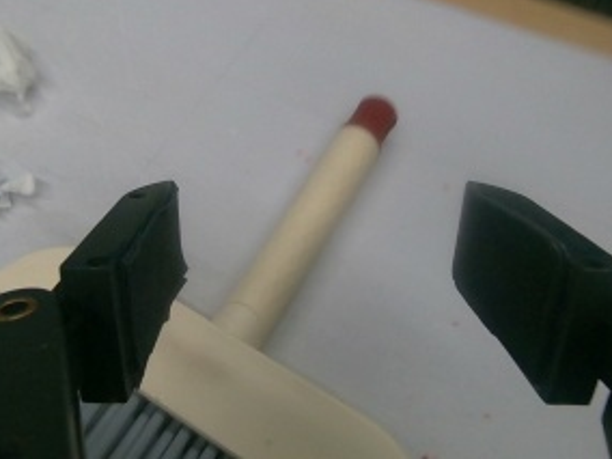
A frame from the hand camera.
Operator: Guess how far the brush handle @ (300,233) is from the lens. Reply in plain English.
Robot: Depth: 20.3 cm.
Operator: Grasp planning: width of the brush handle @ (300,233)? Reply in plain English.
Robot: It's about 2.4 cm across.
